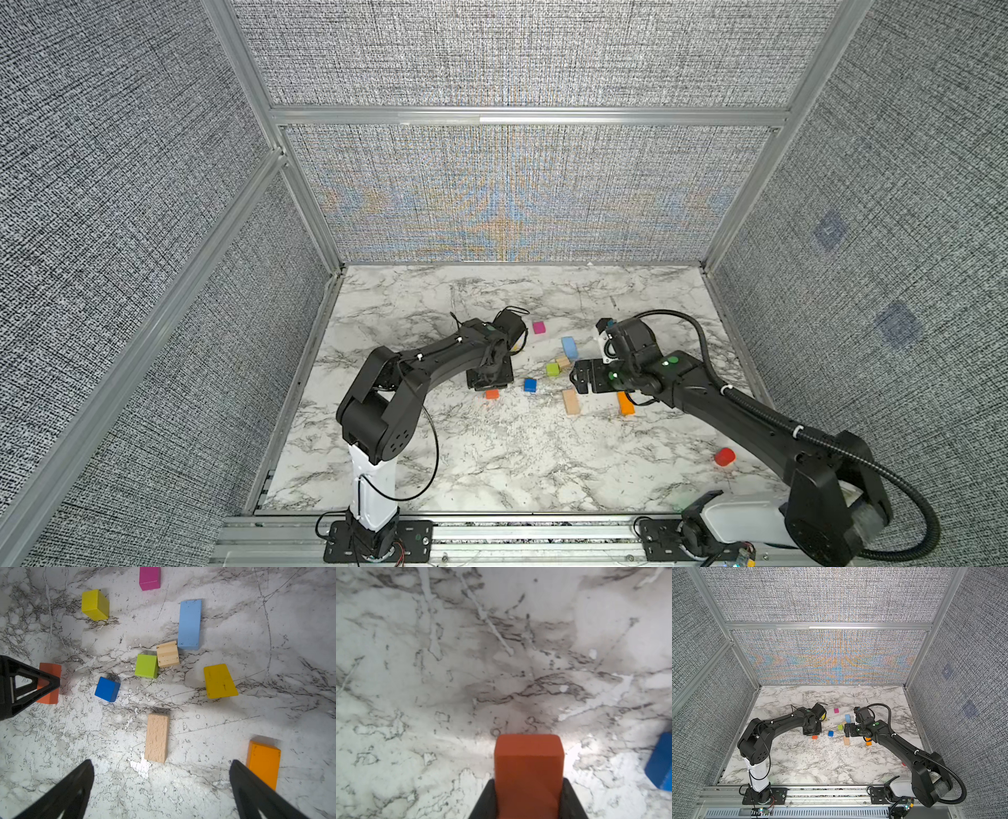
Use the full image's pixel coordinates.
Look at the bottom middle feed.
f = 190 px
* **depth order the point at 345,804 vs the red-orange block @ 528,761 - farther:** the point at 345,804
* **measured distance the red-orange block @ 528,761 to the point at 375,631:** 9.9 cm
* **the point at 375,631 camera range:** 10.5 cm
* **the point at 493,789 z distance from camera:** 8.9 cm
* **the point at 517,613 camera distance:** 9.5 cm
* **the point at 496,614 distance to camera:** 9.6 cm
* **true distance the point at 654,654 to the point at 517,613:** 7.8 cm
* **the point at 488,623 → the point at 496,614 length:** 0.6 cm
